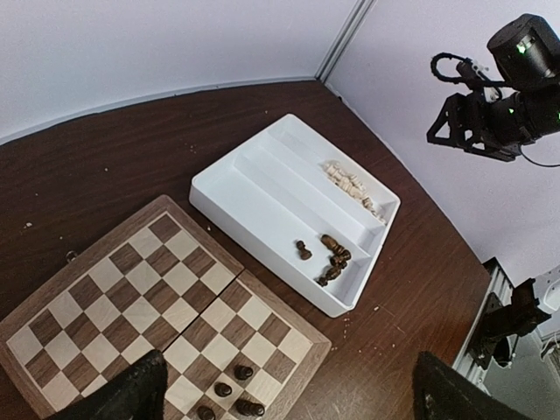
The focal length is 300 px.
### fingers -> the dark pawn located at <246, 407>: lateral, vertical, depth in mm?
left: 42 mm, then down: 179 mm, then forward: 83 mm

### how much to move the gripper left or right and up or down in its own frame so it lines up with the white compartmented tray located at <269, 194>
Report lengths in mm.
left: 34 mm, then down: 69 mm

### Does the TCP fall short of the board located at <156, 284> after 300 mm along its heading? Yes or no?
no

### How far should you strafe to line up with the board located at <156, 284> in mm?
left: 147 mm

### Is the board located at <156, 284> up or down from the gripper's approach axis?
down

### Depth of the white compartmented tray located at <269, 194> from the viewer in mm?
459 mm

